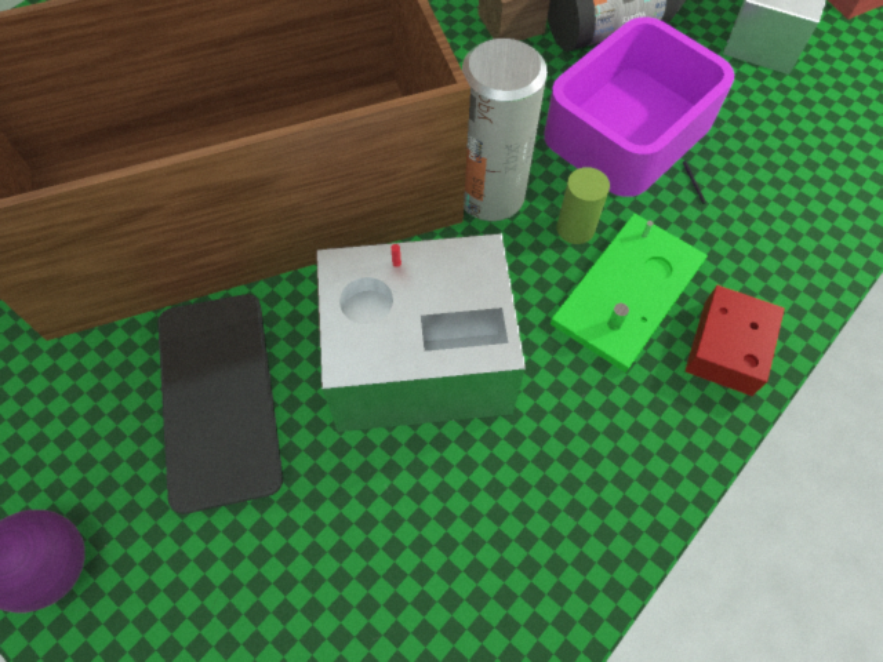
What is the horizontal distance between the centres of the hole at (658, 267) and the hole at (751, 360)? 94mm
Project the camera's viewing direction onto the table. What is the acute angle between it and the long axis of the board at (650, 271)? 36 degrees
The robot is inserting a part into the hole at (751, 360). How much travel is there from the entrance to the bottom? 4mm
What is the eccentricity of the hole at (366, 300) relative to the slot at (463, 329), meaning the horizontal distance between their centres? 62mm
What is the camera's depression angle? 63 degrees
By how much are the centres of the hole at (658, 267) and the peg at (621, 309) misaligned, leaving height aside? 60mm
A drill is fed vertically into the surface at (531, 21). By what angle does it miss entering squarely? 90 degrees
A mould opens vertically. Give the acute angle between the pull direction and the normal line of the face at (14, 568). 23 degrees
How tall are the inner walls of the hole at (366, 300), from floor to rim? 16mm
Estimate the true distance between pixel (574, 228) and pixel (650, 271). 64mm
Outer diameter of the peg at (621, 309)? 10mm
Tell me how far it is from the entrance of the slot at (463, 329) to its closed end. 36mm
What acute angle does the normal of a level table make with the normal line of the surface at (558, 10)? 90 degrees
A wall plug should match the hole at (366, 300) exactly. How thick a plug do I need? 33mm
